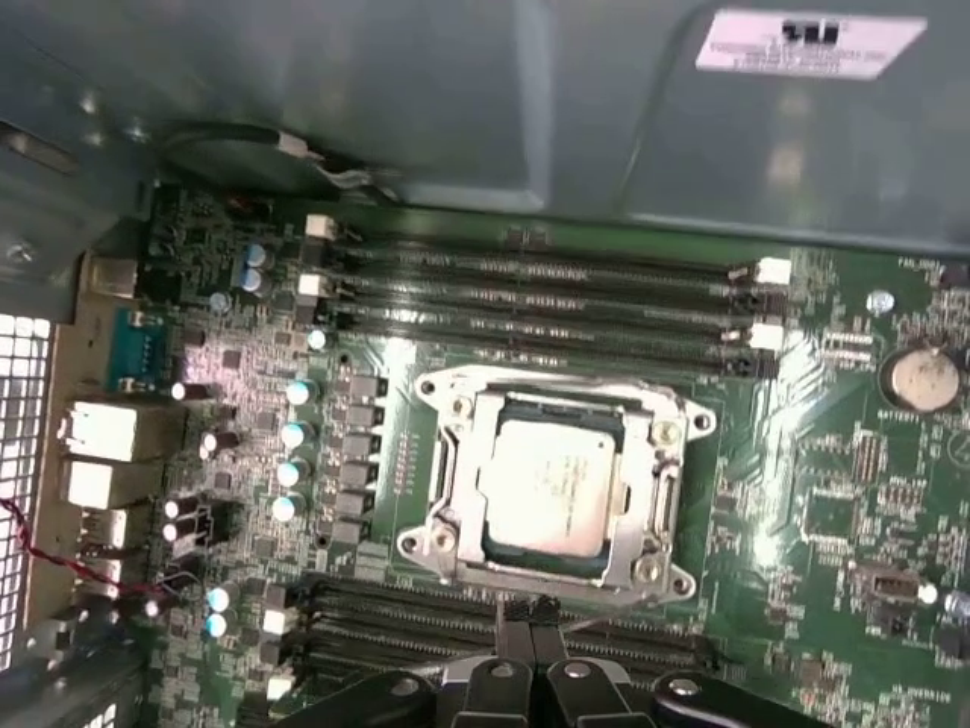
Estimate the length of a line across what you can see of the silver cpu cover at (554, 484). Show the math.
True size ≈ 8.2 cm
Opposite edges: (435, 469), (678, 500)
Size in pixels = √((678 - 435)² + (500 - 469)²) = 245 px
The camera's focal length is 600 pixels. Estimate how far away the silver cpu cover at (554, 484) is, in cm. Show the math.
Depth = focal length · true size / size in pixels = 600 · 8.2 / 245 = 20.1 cm
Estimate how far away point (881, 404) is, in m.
0.196
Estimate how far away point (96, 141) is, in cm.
16.1
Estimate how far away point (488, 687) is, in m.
0.104
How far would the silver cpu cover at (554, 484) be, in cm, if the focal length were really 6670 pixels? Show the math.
Depth = focal length · true size / size in pixels = 6670 · 8.2 / 245 = 223.2 cm
